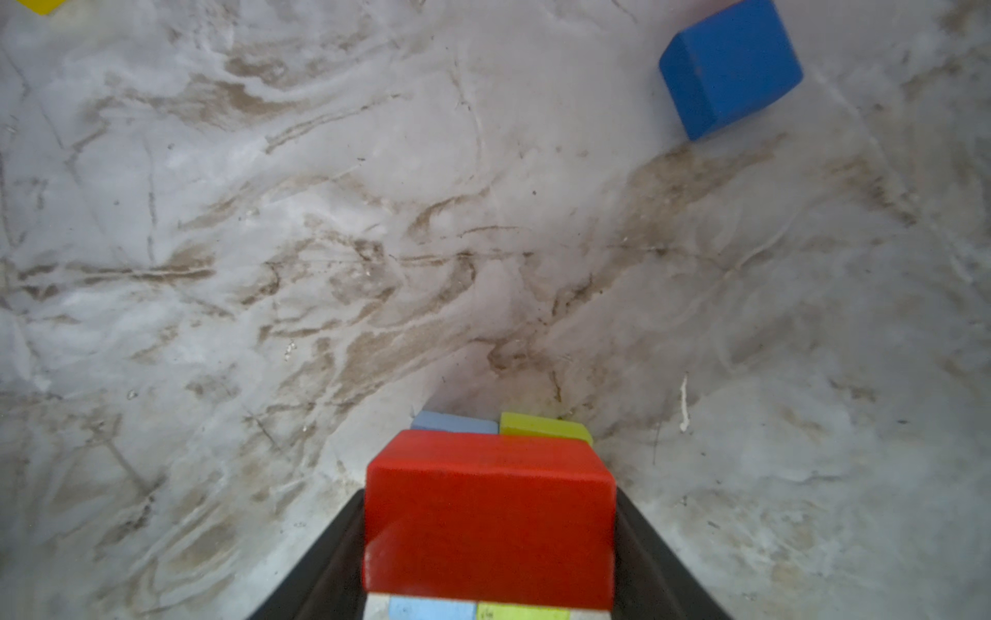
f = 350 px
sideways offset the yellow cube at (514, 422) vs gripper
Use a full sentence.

The left/right displacement of the yellow cube at (514, 422) relative to the tool tip is 10 millimeters to the right.

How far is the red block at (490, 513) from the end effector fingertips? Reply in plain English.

Straight-line range from the fingertips to the red block at (490, 513): 14 millimeters.

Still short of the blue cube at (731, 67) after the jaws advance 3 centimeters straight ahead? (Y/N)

Y

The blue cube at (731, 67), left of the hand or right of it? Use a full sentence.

To line up with the blue cube at (731, 67), the gripper must shift right.

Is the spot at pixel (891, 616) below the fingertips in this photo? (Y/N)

Y.

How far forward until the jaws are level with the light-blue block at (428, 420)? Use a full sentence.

Counting only the direction the gripper points, the light-blue block at (428, 420) is ahead of the jaw tips by 30 millimeters.

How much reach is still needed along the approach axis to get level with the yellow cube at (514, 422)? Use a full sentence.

The along-axis distance from the fingertips to the yellow cube at (514, 422) works out to 27 millimeters.

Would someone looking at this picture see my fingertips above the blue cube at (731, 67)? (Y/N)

N.

